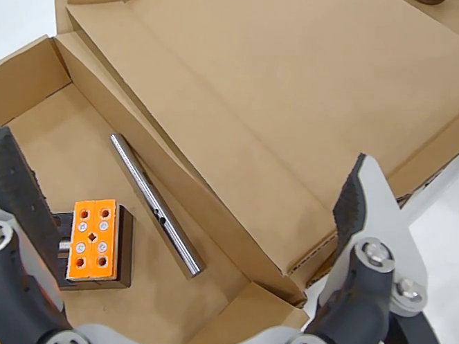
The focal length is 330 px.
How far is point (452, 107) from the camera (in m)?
0.254
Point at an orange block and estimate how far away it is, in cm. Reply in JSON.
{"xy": [92, 240], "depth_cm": 23.7}
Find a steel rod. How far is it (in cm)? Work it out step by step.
Position in the image: (158, 203)
Opposite edges: (113, 133), (199, 274)
Span in the image = √((199 − 113)² + (274 − 133)²) = 165 px
True span ≈ 15.2 cm
Distance from the camera = focal length × true span ÷ span in the image = 330 × 15.2 ÷ 165 = 30.4 cm
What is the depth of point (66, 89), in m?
0.371
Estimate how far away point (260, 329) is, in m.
0.189
